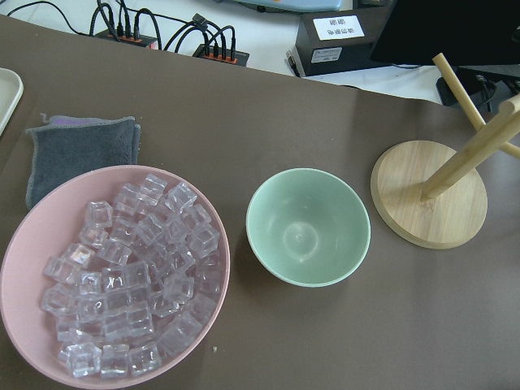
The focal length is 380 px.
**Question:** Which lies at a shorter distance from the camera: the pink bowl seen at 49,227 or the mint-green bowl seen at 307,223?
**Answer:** The pink bowl

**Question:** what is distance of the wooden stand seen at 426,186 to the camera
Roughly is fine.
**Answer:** 47 cm

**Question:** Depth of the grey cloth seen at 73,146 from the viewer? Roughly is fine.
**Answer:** 47 cm

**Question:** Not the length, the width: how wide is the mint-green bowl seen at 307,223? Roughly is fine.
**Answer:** 13 cm

